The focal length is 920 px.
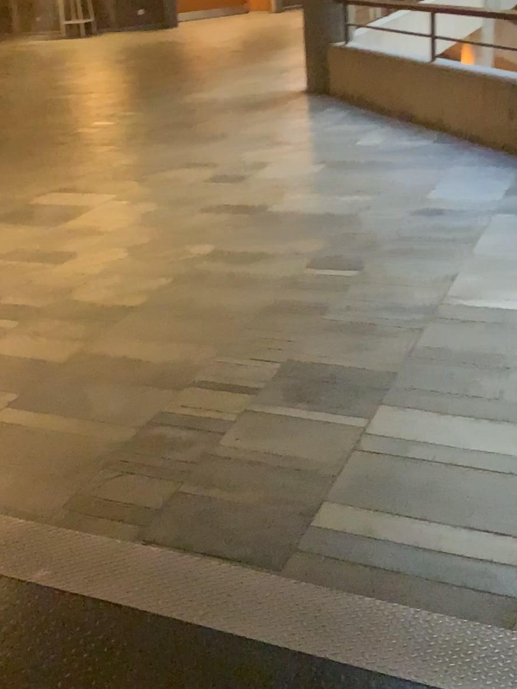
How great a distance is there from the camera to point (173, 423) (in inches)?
130

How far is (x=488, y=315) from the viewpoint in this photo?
3.93 meters

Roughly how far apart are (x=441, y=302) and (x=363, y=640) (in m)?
2.14

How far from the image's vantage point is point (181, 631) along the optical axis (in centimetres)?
230

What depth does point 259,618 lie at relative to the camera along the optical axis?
233cm

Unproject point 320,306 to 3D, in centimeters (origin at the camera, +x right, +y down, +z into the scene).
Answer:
(28, -17, 418)

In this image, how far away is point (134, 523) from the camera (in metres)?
2.76

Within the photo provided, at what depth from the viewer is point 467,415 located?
3.20 meters

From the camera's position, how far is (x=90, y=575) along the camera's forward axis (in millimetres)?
2526

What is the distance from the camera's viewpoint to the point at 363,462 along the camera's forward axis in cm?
298

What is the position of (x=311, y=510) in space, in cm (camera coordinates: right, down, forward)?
(16, 49, 277)

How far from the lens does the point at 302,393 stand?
343cm

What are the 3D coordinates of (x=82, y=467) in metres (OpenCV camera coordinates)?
(-0.59, 0.41, 3.07)
